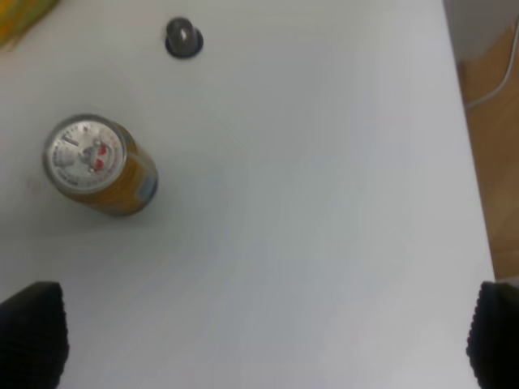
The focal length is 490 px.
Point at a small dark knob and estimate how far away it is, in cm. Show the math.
Position in the image: (183, 37)
Endpoints: (184, 17), (184, 58)
Span in pixels = 58 - 17 = 41 px
True span ≈ 3.6 cm
Distance from the camera = focal length · true span / span in pixels = 490 · 3.6 / 41 = 43.0 cm
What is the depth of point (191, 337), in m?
0.408
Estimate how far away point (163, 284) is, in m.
0.418
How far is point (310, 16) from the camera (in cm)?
48.2
